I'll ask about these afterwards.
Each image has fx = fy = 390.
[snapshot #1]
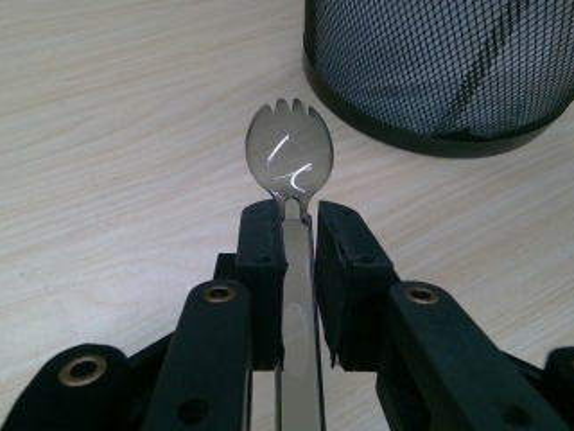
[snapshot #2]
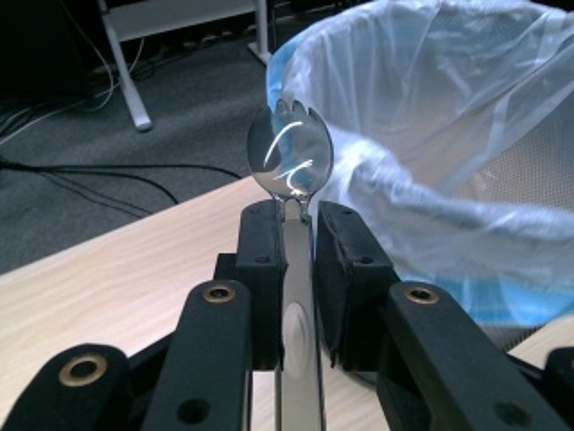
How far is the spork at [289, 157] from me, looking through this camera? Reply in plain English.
From the lens, the spork at [289, 157] is about 12.5 centimeters away.
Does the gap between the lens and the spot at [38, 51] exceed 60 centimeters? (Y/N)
Y
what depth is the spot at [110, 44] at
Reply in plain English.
Along the camera's viewing axis, the spot at [110, 44] is 172.8 centimeters out.
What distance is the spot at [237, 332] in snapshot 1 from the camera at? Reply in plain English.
The range from the camera to the spot at [237, 332] in snapshot 1 is 6.1 centimeters.
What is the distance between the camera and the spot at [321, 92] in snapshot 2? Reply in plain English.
The z-distance from the camera to the spot at [321, 92] in snapshot 2 is 28.3 centimeters.
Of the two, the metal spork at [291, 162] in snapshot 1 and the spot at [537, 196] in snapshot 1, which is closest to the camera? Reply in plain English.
Out of the metal spork at [291, 162] in snapshot 1 and the spot at [537, 196] in snapshot 1, closest to the camera is the metal spork at [291, 162] in snapshot 1.
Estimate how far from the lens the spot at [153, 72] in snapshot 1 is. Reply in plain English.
The spot at [153, 72] in snapshot 1 lies at roughly 28.4 centimeters from the camera.
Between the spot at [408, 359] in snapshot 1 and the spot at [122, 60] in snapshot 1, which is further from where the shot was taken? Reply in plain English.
Of the two, the spot at [122, 60] in snapshot 1 and the spot at [408, 359] in snapshot 1, the farther is the spot at [122, 60] in snapshot 1.
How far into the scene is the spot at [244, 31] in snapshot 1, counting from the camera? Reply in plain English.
The camera is separated from the spot at [244, 31] in snapshot 1 by 32.3 centimeters.
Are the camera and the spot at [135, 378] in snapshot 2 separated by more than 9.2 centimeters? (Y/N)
N
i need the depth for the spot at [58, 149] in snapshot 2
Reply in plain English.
From where the picture was taken, the spot at [58, 149] in snapshot 2 is about 161.6 centimeters away.
